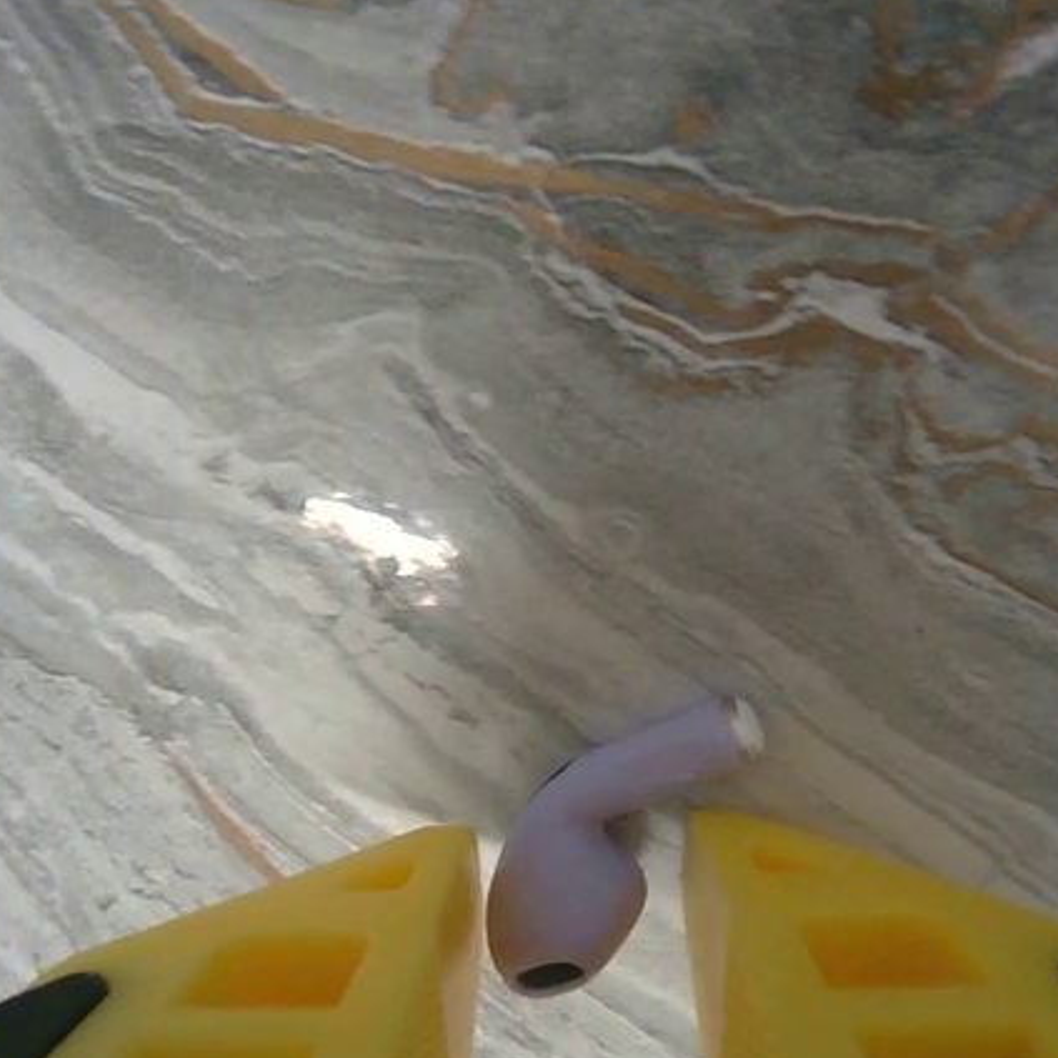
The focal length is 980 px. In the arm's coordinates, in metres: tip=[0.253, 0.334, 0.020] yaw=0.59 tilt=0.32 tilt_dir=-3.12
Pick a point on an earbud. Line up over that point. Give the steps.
Earbud: at (564, 906)
Going straight down, the gripper lands at: (582, 862)
Gap right in the picture ≈ 0.000 m
Gap up in the picture ≈ 0.000 m
Picture right, in the arm's axes = (cos(yaw), sin(yaw)) = (cos(0.59), sin(0.59)) = (0.831, 0.556)
Picture up, in the arm's axes = (-sin(yaw), cos(yaw)) = (-0.556, 0.831)
Move = gap right · picture right + gap up · picture up = 0.000 · (0.831, 0.556) + 0.000 · (-0.556, 0.831) = (0.000, 0.000) m
Target = tip + move = (0.253, 0.334) + (0.000, 0.000) = (0.253, 0.334) m
Length of the move = √(0.000² + 0.000²) = 0.000 m
Lined up already (within 0.02 m)? 0.000 < 0.02, so yes
